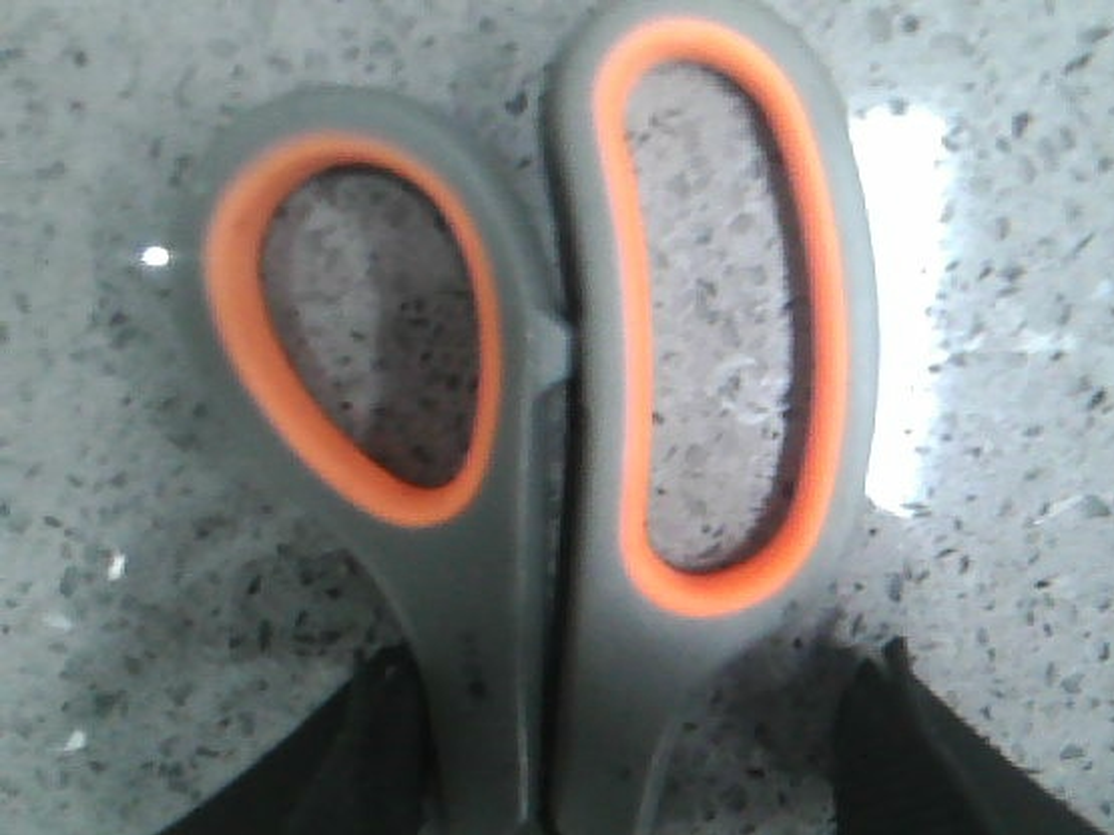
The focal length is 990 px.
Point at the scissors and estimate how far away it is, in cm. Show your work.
Position in the image: (559, 671)
Endpoints: (359, 558), (875, 330)
Span in the image = √((875 − 359)² + (558 − 330)²) = 564 px
Real span ≈ 6.5 cm
Distance from the camera = focal length × real span / span in the image = 990 × 6.5 / 564 = 11.4 cm
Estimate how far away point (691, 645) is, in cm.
11.5
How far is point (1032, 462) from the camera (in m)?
0.122
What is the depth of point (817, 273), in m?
0.114
